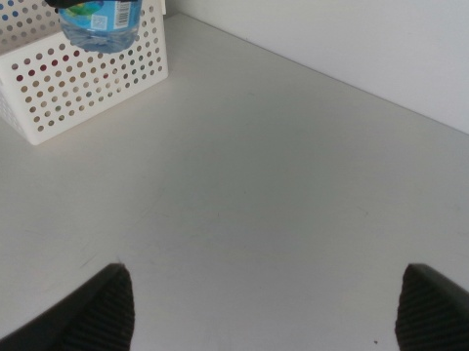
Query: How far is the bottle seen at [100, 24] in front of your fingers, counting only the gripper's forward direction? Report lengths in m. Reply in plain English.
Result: Along where the gripper points, the separation between its tips and the bottle seen at [100, 24] is 0.250 m.
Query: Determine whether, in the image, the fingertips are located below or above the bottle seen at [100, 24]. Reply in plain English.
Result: The fingertips appear below the bottle seen at [100, 24] in the image.
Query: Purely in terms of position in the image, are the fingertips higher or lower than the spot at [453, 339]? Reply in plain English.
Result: The fingertips are higher in the image.
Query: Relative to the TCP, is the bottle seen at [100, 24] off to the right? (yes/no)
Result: No.
